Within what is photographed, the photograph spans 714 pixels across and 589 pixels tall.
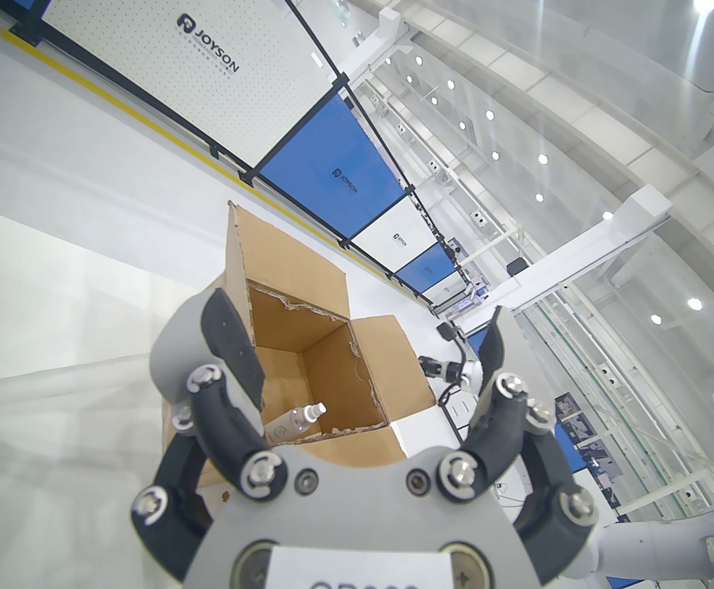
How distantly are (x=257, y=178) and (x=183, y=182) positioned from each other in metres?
0.840

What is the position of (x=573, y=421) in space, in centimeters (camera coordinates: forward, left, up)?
(550.7, -457.4, -273.9)

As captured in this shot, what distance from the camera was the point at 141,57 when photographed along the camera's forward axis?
1.439 m

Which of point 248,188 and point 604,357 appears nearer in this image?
point 248,188

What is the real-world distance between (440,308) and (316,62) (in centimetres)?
489.1

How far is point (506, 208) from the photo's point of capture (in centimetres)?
619.3

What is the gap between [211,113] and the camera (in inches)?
70.81

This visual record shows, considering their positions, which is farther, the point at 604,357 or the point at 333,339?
the point at 604,357

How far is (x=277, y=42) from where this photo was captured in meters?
1.626

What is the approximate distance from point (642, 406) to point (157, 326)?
25.768ft

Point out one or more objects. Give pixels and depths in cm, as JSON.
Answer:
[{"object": "bottle", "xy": [295, 419], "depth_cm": 37.9}]

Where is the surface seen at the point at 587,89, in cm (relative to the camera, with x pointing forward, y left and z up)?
(389.1, -362.0, 331.4)

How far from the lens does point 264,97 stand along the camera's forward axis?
184.5 centimetres

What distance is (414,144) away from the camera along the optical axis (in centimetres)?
612.4

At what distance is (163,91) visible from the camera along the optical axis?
5.276 ft

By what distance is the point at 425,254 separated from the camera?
4.211 meters

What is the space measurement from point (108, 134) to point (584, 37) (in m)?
5.672

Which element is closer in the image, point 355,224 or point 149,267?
point 149,267
